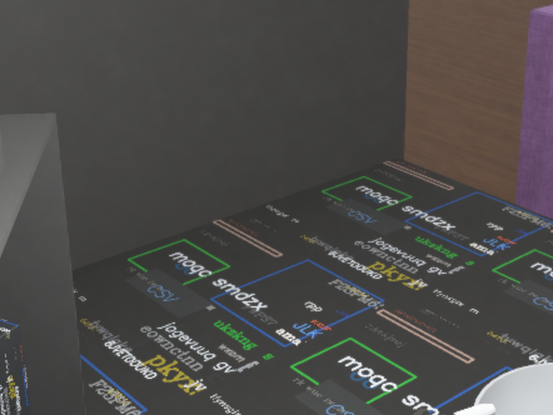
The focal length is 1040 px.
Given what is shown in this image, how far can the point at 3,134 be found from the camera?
0.736 m

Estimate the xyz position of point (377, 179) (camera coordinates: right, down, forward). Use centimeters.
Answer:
(13.8, -3.8, 141.1)

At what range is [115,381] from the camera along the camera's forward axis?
3.238 ft

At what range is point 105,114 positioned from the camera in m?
1.152

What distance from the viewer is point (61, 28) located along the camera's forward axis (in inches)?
42.70

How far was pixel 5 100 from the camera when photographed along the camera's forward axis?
1.072m

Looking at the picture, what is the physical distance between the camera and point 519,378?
0.875 metres

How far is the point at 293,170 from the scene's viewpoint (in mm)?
1359

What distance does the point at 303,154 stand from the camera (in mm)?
1361

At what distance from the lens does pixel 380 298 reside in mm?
1116
